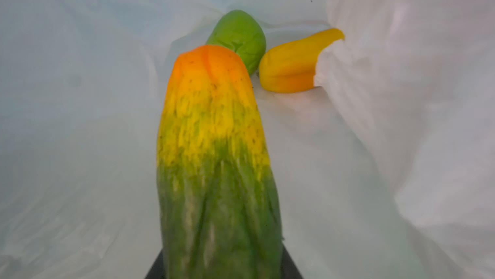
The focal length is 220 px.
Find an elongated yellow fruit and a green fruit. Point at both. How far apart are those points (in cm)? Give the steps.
Elongated yellow fruit: at (289, 62), depth: about 23.9 cm
Green fruit: at (237, 33), depth: about 24.4 cm
Gap across the image: about 6.4 cm
Depth gap = 24.4 - 23.9 = 0.5 cm
Distance = sqrt(gap across the image^2 + depth gap^2) = sqrt(6.4^2 + 0.5^2) = 6.4 cm
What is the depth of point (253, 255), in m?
0.063
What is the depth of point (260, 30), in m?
0.253
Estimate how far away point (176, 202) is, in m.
0.067
